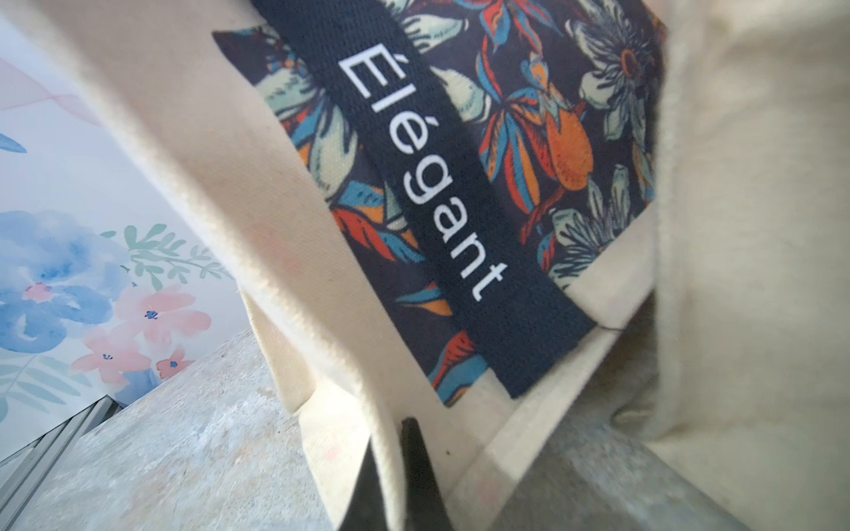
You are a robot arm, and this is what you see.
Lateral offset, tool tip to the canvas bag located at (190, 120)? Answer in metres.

left: 0.057 metres

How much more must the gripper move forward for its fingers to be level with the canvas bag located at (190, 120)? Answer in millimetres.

around 21 millimetres

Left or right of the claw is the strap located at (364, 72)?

left

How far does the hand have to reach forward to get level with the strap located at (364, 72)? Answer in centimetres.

around 5.8 centimetres

